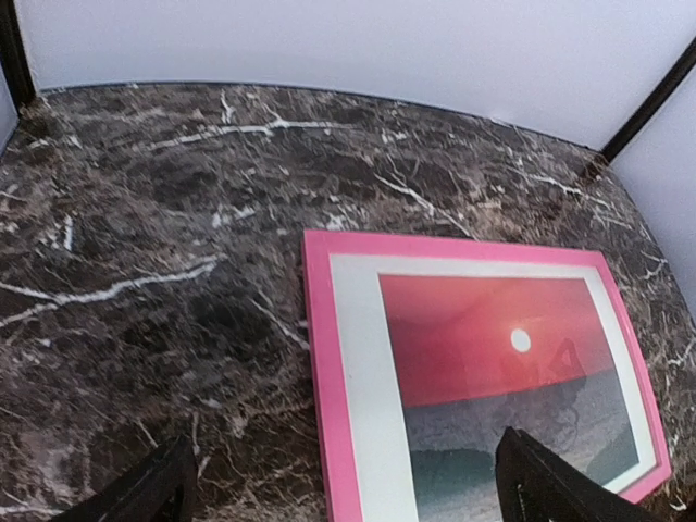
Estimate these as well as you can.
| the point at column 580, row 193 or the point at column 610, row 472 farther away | the point at column 580, row 193 |
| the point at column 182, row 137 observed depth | 38.2 centimeters |
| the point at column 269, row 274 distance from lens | 32.3 centimeters |
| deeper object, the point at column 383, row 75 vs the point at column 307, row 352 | the point at column 383, row 75 |
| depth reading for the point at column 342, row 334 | 29.6 centimeters |
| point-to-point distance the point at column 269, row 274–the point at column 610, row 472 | 41.8 centimeters |
